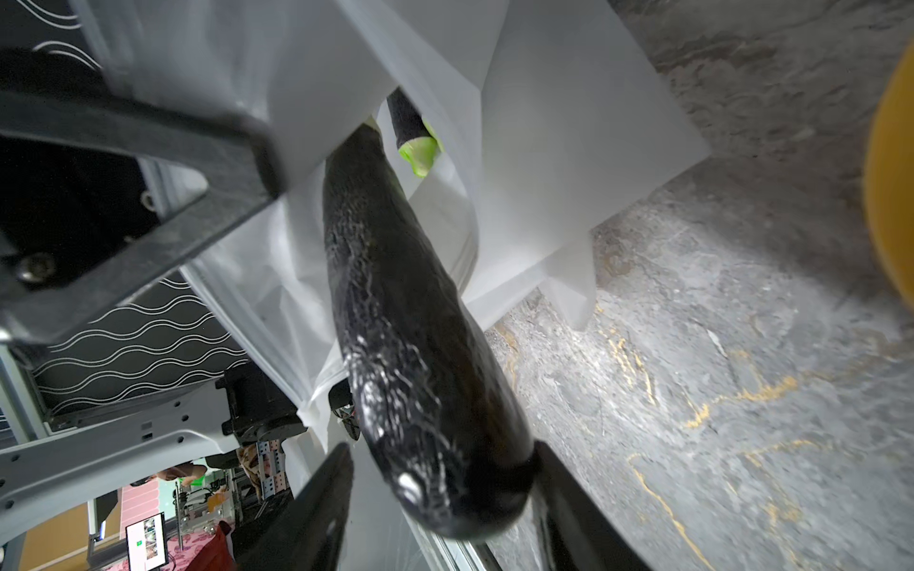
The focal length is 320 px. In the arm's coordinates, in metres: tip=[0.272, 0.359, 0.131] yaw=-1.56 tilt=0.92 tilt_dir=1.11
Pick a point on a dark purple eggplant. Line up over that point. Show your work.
Dark purple eggplant: at (442, 421)
Where the gripper would land: (614, 366)
Error right in the image: about 0.017 m (measured in the arm's xy plane; from this camera angle, the point appears left of the landing spot)
Error up in the image: about 0.024 m (measured in the arm's xy plane; from this camera angle, the point appears below the landing spot)
Image right, in the arm's axes = (cos(yaw), sin(yaw)) = (cos(-1.56), sin(-1.56)) = (0.011, -1.000)
Image up, in the arm's axes = (-sin(yaw), cos(yaw)) = (1.000, 0.011)
Move = error right * image right + error up * image up = 0.017 * (0.011, -1.000) + 0.024 * (1.000, 0.011) = (0.024, -0.017) m
Goal = tip + move = (0.272, 0.359) + (0.024, -0.017) = (0.296, 0.342) m
Distance to move = sqrt(0.024^2 + (-0.017)^2) = 0.029 m
Lined up already (within 0.02 m)? 0.029 >= 0.02, so no
